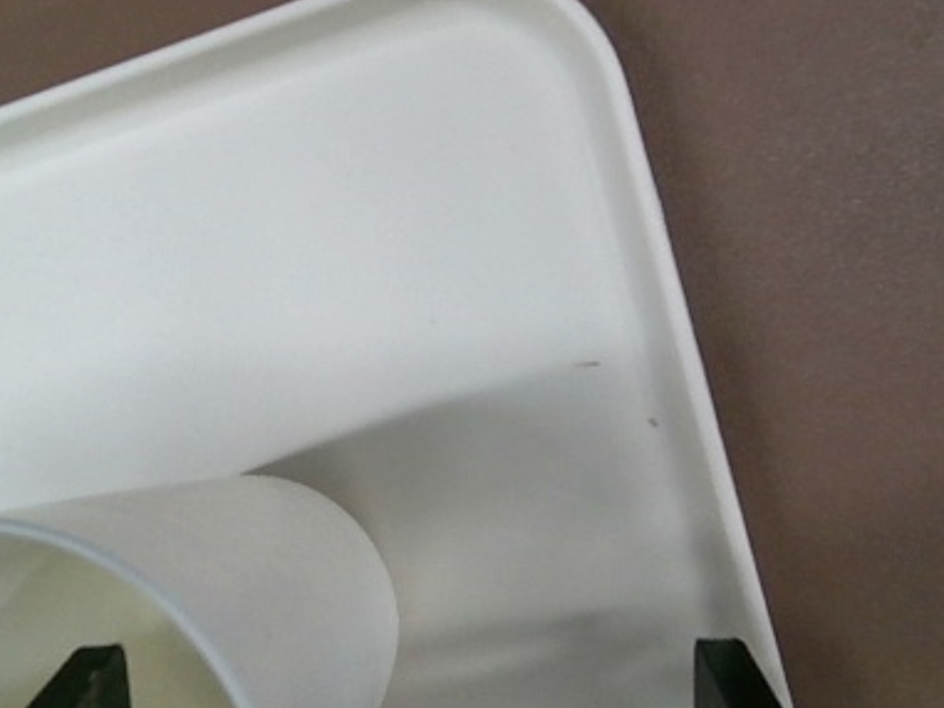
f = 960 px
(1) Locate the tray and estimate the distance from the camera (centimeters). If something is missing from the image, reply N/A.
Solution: (298, 231), 19.4 centimeters
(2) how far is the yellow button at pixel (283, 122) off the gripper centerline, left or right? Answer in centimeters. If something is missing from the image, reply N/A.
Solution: N/A
